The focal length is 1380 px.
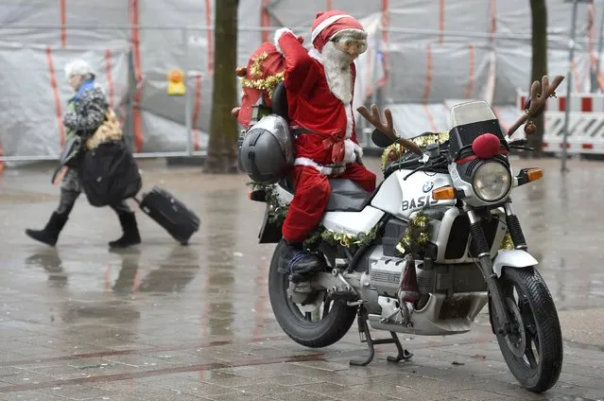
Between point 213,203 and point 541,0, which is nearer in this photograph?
point 213,203

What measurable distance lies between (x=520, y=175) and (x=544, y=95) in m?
0.46

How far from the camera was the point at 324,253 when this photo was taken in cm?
762

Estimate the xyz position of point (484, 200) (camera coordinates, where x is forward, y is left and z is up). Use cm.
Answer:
(646, -86, 0)

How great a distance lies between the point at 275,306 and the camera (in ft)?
26.2

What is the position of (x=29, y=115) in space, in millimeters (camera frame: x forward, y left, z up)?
(21531, 4255, 1322)

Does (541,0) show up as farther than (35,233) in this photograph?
Yes

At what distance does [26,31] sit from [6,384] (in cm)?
1611

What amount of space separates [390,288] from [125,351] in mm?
1624

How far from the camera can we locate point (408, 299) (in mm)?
6738

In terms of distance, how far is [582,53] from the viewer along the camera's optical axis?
27.7m

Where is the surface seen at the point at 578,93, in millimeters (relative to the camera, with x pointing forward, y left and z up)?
(24984, -5023, 1946)

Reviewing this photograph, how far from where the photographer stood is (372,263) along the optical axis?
7.12 m

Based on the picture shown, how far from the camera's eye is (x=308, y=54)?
7.60 meters

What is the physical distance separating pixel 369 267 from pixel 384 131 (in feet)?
2.49

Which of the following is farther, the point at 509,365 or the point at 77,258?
the point at 77,258

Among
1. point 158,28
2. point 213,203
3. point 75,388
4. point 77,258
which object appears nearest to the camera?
point 75,388

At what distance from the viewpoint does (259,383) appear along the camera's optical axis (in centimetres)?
665

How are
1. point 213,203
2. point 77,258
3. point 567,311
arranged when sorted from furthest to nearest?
point 213,203, point 77,258, point 567,311

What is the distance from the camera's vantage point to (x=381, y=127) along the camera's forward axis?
6816mm

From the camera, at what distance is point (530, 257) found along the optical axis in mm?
6473

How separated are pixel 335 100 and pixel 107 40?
51.3 ft

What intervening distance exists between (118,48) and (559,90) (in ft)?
26.3
